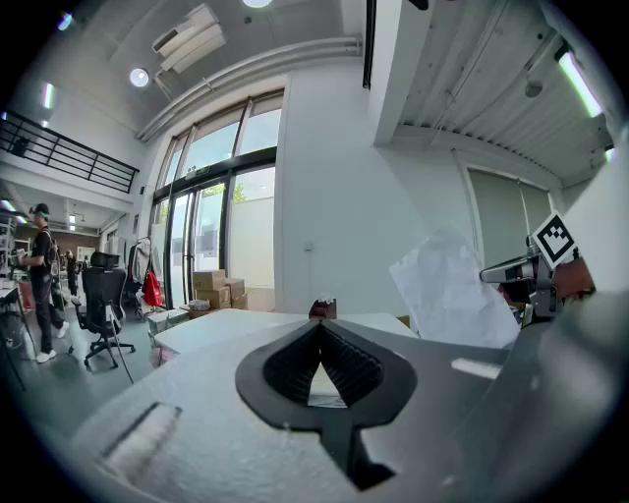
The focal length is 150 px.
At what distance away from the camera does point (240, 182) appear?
6.824 feet

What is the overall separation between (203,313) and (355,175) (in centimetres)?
198.2

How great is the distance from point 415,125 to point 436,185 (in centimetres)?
78.2

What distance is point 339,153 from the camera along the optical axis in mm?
1512

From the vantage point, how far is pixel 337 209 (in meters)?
1.470

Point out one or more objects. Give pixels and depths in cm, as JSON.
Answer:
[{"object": "sheet", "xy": [447, 289], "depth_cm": 25.3}]

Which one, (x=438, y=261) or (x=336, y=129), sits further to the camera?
(x=336, y=129)

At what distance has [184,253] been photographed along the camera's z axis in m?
2.088

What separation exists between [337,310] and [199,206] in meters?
2.783

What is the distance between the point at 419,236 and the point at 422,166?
0.831 metres

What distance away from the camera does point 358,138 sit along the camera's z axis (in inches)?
58.80

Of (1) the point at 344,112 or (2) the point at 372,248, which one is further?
(1) the point at 344,112

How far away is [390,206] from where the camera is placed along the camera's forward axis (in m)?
1.391

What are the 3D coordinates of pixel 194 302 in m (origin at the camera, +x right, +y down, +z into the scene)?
(-1.120, 0.488, 1.084)

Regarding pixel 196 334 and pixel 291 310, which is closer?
pixel 196 334

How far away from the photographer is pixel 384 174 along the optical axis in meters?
1.420

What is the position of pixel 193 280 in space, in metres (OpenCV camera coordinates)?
(-1.166, 0.299, 1.146)

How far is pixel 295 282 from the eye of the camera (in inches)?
58.40
